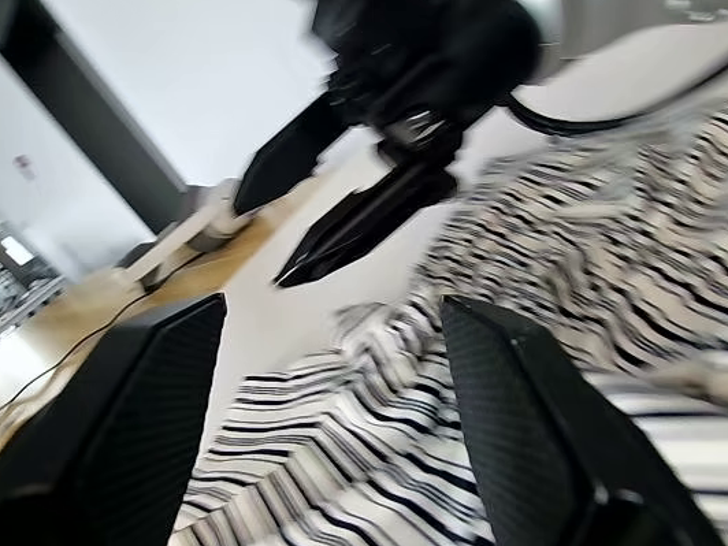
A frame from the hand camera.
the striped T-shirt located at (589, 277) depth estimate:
212 millimeters
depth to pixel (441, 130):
189 millimeters
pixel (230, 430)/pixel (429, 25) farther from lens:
Pixel (230, 430)
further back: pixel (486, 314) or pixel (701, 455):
Pixel (701, 455)
